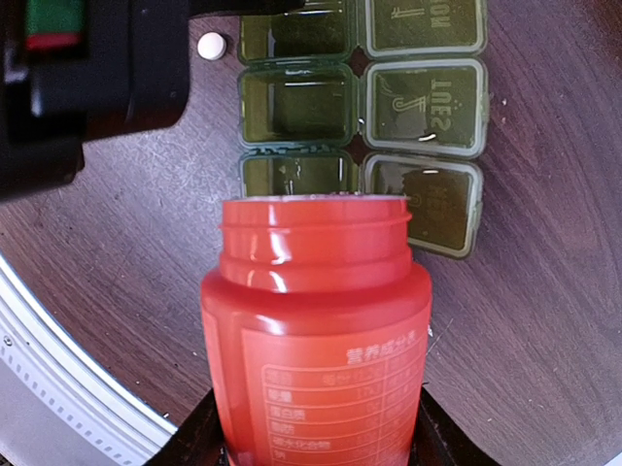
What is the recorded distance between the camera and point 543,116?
0.12 m

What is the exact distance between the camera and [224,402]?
6.7 cm

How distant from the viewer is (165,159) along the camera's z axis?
13.4 cm

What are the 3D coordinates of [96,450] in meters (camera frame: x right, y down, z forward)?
(-0.216, 0.218, 0.224)

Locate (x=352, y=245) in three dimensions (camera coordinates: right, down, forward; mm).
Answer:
(7, 3, 60)

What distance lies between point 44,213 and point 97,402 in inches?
6.10

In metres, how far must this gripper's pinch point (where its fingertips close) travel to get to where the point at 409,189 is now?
0.07

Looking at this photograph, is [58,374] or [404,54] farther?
[58,374]

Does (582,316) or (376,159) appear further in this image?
(582,316)

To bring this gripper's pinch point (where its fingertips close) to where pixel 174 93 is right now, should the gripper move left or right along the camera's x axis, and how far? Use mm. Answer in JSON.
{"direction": "left", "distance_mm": 18}

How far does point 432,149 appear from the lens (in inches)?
3.53

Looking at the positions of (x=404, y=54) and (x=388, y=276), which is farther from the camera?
(x=404, y=54)

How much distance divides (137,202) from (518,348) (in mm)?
216

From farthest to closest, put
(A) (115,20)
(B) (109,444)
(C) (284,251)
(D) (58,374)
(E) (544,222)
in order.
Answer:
(B) (109,444), (D) (58,374), (E) (544,222), (C) (284,251), (A) (115,20)

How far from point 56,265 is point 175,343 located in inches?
3.58

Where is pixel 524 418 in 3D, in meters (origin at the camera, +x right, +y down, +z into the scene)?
(0.148, 0.134, 0.175)

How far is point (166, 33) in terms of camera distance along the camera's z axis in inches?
1.19

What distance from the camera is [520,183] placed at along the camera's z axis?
0.13 metres

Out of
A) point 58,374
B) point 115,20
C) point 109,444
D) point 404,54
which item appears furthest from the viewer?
point 109,444

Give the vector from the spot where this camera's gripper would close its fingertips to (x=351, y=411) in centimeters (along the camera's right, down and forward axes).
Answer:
(0.5, -1.9, -3.4)

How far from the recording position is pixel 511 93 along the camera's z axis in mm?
115

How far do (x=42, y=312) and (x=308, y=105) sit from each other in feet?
0.74

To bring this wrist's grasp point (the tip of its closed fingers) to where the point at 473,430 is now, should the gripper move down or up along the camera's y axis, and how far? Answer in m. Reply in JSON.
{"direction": "down", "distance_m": 0.082}

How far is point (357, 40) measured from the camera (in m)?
0.10

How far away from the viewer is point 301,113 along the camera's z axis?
0.11 metres

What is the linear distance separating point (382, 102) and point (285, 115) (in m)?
0.03

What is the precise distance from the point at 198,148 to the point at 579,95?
177mm
